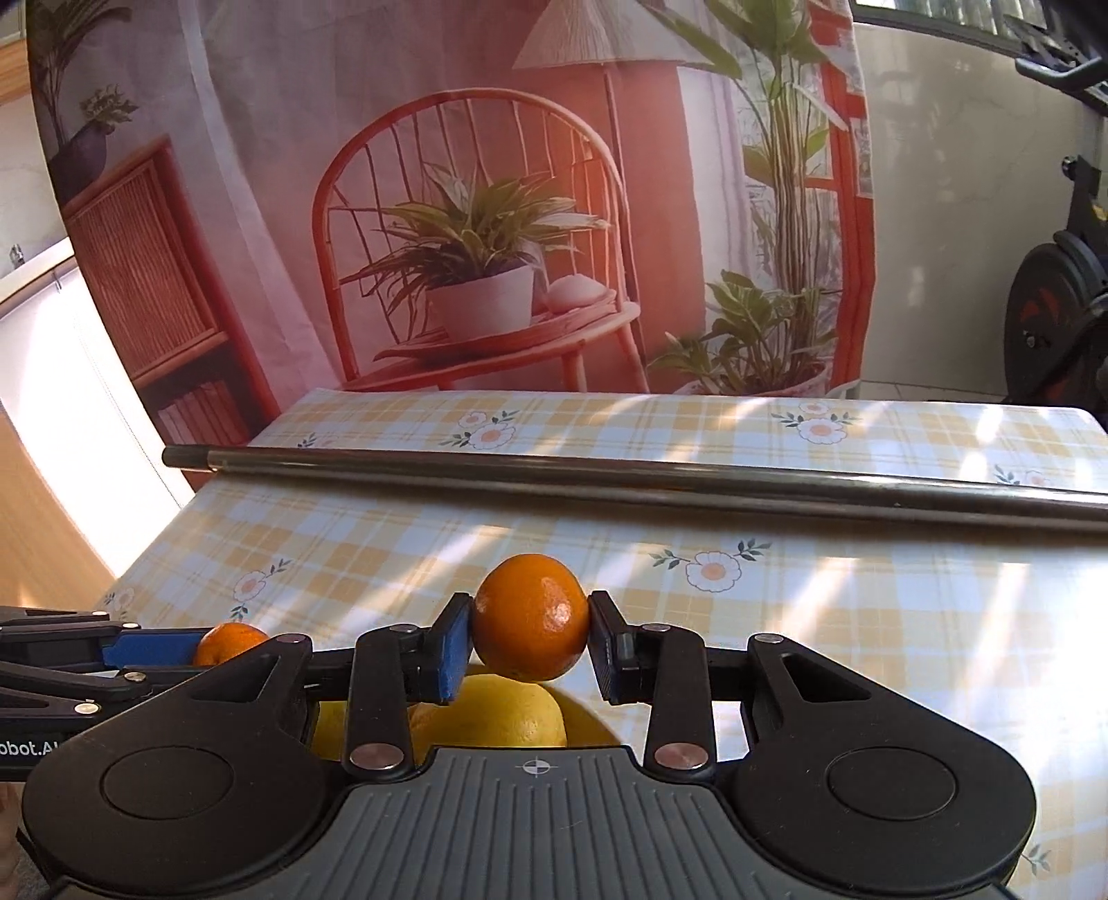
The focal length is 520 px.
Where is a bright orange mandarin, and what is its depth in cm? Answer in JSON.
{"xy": [530, 617], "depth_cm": 12.1}
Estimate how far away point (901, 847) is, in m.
0.03
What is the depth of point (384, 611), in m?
0.30
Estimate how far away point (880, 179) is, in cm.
84.5
